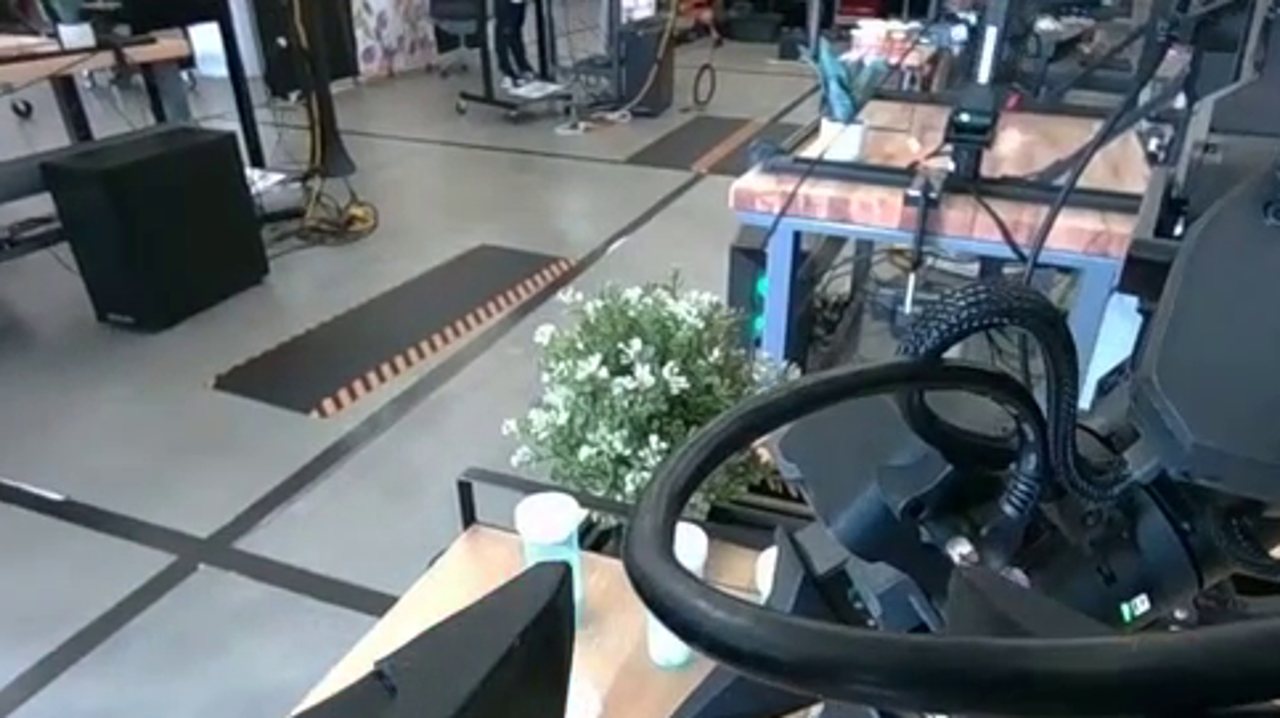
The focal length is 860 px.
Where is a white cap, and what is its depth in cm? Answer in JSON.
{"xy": [549, 515], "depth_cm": 36.6}
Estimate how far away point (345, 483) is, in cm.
218.0
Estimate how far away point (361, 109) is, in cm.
546.8
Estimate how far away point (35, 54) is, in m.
2.688
